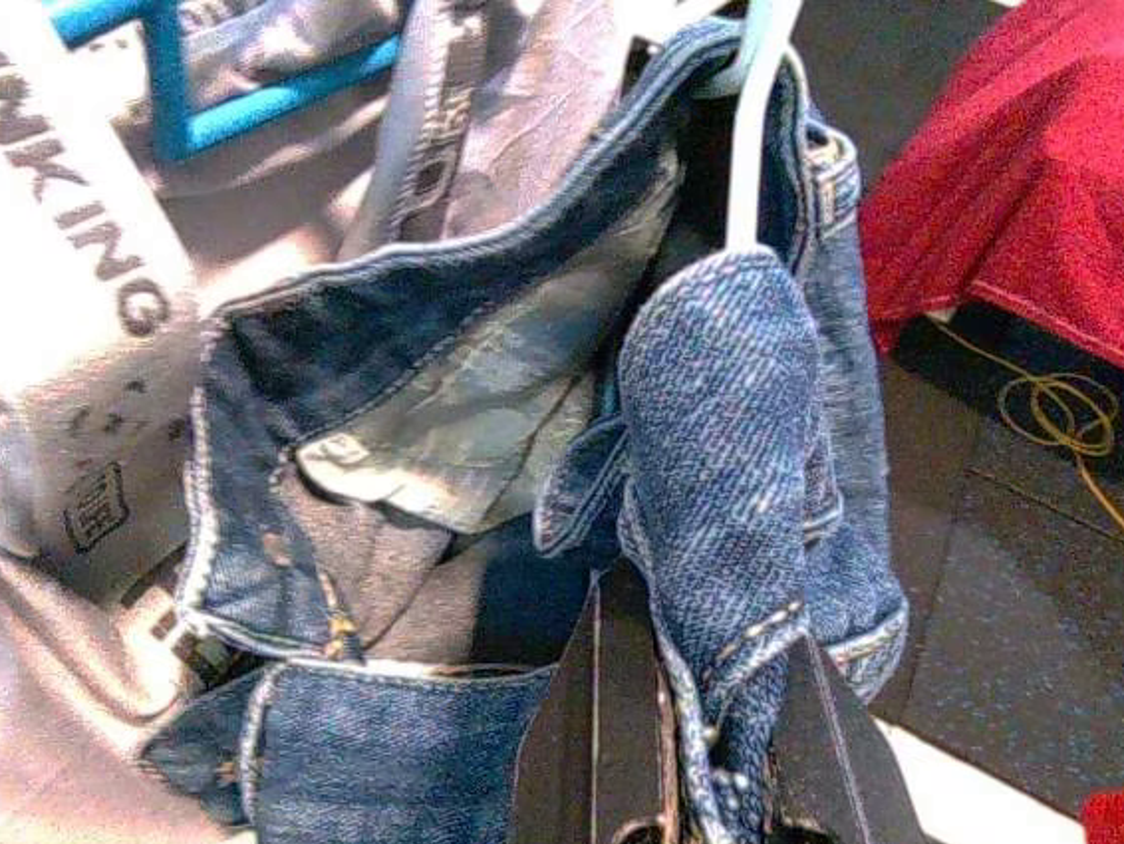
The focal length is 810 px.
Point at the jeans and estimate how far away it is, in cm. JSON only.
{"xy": [729, 465], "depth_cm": 7.8}
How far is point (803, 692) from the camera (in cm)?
7.6
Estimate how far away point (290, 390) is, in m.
0.139
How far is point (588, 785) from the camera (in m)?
0.069
